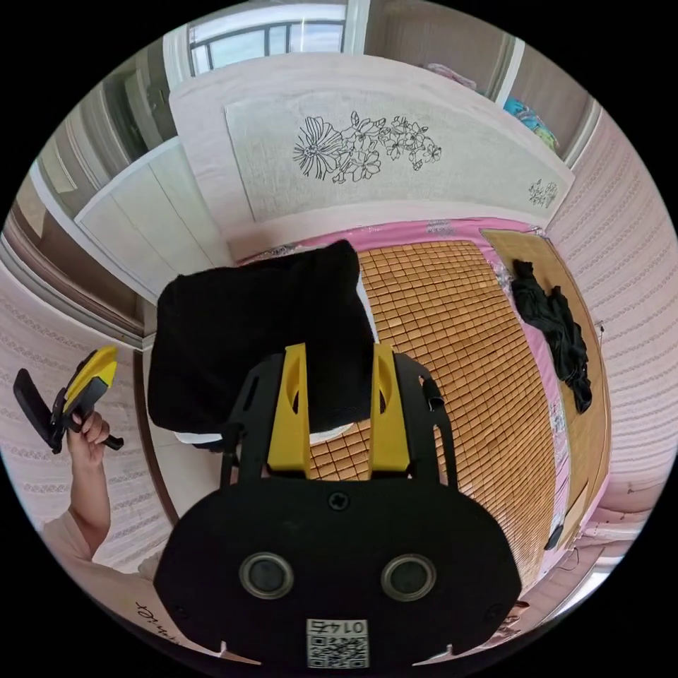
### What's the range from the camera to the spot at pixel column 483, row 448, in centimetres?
35.5 cm.

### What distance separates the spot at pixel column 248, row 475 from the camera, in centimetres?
5.4 cm.

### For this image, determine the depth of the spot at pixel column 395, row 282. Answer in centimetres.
47.4 cm.

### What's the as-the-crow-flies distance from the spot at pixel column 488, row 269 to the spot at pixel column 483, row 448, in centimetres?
55.6 cm.

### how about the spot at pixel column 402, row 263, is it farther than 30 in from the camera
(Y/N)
N.

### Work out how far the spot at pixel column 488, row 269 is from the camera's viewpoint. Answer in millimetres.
527 mm.

